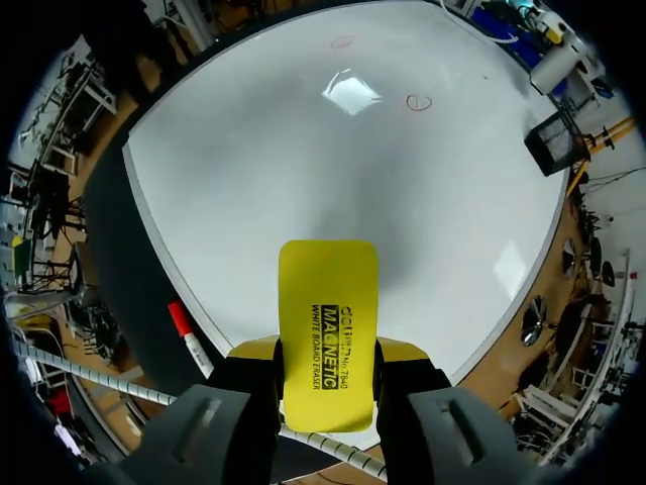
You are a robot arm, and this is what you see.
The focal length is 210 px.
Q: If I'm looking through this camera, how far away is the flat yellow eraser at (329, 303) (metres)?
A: About 0.090 m
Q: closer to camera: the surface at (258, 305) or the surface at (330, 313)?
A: The surface at (330, 313)
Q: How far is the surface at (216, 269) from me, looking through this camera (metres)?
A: About 0.183 m
